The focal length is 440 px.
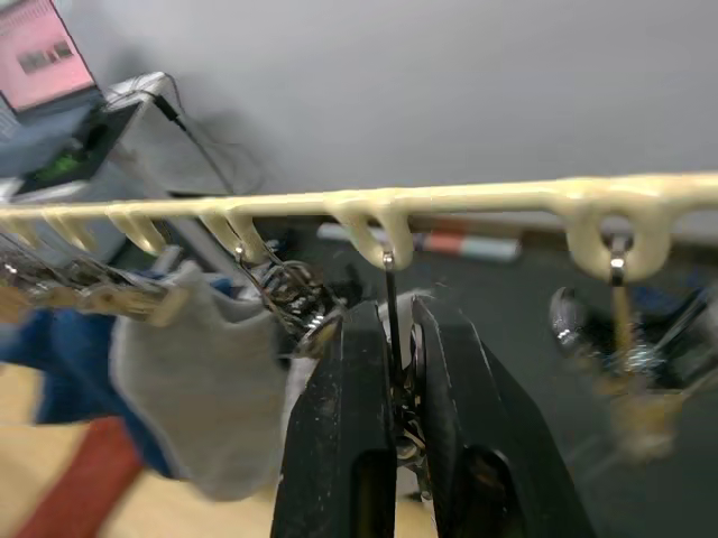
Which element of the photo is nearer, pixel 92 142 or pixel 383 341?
pixel 383 341

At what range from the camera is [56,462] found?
0.396m

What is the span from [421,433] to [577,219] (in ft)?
0.152

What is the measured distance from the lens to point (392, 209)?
0.082m

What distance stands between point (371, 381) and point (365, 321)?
17 mm

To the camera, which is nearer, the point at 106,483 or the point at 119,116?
the point at 106,483

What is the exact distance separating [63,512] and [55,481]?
0.119ft

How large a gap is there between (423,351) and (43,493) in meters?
0.451

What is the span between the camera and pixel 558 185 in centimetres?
7.5

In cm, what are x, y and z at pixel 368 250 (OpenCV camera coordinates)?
(0.3, -0.3, 9.9)

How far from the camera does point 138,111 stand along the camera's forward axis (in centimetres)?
91.8

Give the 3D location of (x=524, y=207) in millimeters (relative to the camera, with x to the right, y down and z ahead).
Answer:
(29, -10, 76)

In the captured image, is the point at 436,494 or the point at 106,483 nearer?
the point at 436,494

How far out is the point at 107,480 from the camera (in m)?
0.363

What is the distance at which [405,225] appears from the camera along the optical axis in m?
0.088

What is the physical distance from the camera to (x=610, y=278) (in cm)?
7.6

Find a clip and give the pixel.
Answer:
(390,294)

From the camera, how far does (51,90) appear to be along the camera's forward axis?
106.4cm
